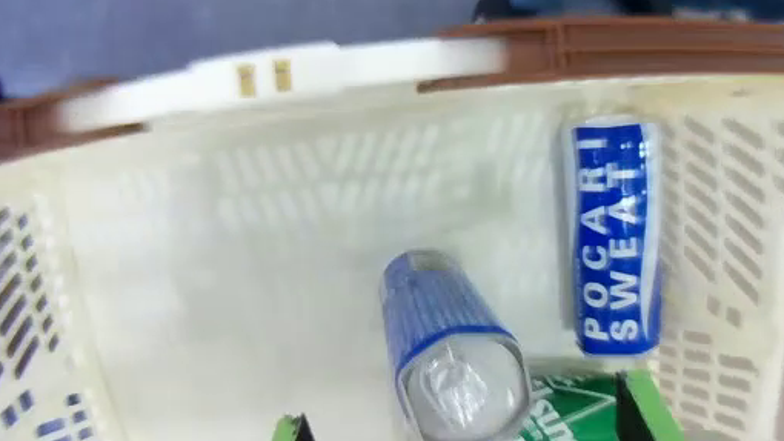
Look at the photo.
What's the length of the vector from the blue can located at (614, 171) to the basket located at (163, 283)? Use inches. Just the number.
10.3

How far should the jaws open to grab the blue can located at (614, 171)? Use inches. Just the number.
1.8

